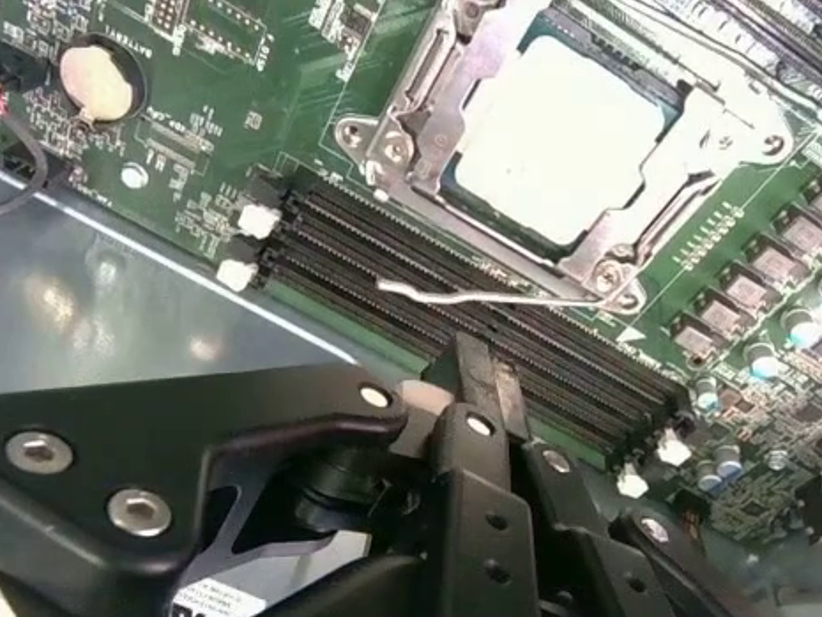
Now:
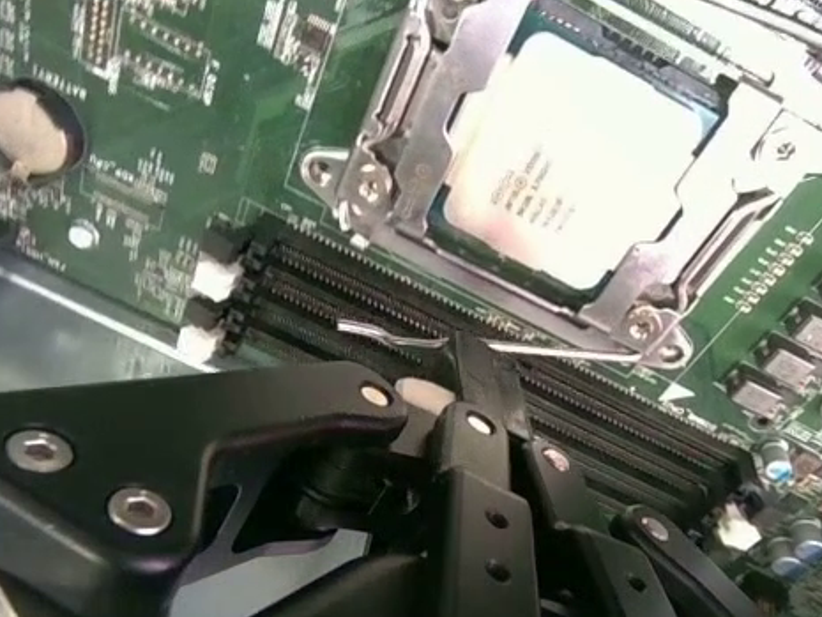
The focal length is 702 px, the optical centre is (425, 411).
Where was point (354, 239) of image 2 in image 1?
[376, 193]
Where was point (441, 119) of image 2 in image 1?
[458, 99]
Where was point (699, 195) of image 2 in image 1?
[658, 173]
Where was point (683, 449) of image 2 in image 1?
[634, 383]
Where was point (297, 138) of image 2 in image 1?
[334, 105]
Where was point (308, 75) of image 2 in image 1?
[349, 53]
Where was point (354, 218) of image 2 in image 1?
[377, 175]
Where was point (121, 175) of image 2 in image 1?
[174, 126]
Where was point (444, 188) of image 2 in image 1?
[457, 155]
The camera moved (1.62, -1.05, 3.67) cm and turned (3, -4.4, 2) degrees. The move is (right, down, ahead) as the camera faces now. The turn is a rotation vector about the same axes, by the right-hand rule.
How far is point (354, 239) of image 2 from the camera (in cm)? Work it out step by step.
Match in image 1: (376, 193)
Lens distortion: small
With the camera's turn undone = (376, 193) rotated by (-3, 4.4, -2) degrees = (424, 234)
Shift in x = 424 - 354 = 70 px
Pixels from centre = 424 - 425 = -1 px
Depth = (focal length · move right - pixels from centre · move ahead) / shift = (702 · 1.62 - (-1) · 3.67) / 70 = (1137.24 - (-3.67)) / 70 = 1140.91 / 70 = 16.3 cm
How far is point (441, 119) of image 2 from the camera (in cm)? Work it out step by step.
Match in image 1: (458, 99)
Lens distortion: small
With the camera's turn undone = (458, 99) rotated by (-3, 4.4, -2) degrees = (501, 139)
Shift in x = 501 - 441 = 60 px
Pixels from centre = 501 - 425 = 76 px
Depth = (focal length · move right - pixels from centre · move ahead) / shift = (702 · 1.62 - 76 · 3.67) / 60 = (1137.24 - 278.92) / 60 = 858.32 / 60 = 14.3 cm
